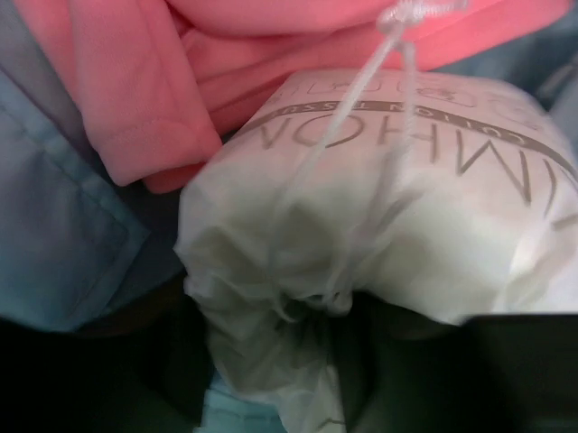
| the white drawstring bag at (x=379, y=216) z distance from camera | 80 mm |
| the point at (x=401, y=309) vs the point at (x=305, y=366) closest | The point at (x=401, y=309) |
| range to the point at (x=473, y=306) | 84 mm |
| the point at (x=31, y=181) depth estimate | 118 mm |
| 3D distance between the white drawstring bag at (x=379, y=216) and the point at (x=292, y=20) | 83 mm |
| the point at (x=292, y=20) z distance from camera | 122 mm |
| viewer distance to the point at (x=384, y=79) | 117 mm |
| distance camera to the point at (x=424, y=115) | 97 mm |
